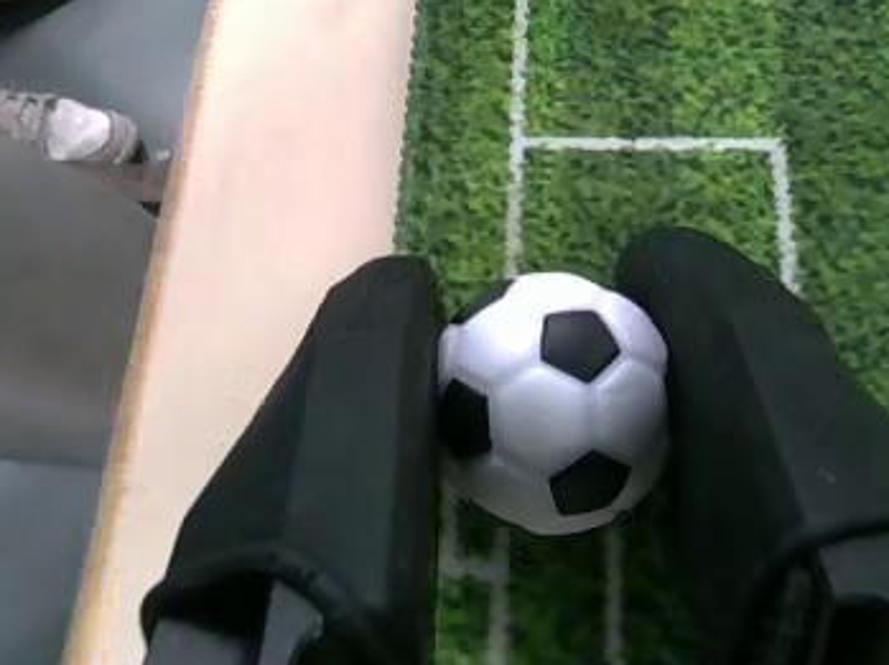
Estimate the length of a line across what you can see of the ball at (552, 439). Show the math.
Real size ≈ 2.2 cm
Opposite edges: (552, 273), (552, 536)
Size in pixels = 536 − 273 = 263 px
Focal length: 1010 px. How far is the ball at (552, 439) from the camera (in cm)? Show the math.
Distance = focal length × real size ÷ size in pixels = 1010 × 2.2 ÷ 263 = 8.4 cm
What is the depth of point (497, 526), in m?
0.100
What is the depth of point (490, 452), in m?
0.080
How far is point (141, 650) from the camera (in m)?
0.101
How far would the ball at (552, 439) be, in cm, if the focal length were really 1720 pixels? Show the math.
Distance = focal length × real size ÷ size in pixels = 1720 × 2.2 ÷ 263 = 14.4 cm
